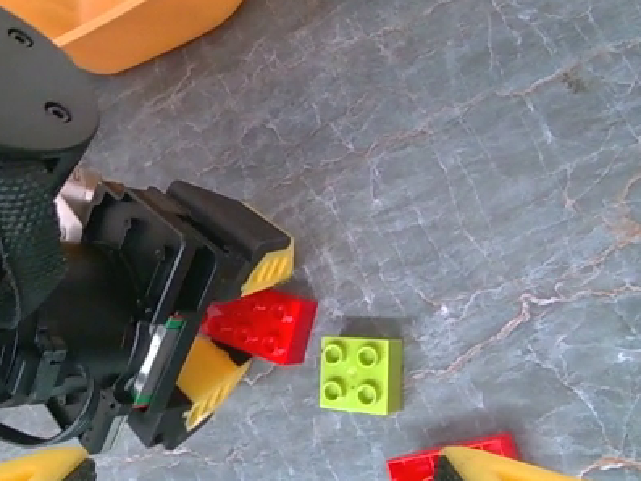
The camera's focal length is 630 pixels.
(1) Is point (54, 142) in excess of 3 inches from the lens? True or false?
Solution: True.
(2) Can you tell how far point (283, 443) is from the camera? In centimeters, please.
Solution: Around 30.7 centimeters.
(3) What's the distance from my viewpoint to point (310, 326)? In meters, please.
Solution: 0.307 meters, roughly.
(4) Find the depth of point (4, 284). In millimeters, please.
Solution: It's about 158 millimeters away.
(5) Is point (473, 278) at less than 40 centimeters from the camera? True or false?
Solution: True.
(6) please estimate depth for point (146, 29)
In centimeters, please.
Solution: Depth: 32.9 centimeters.
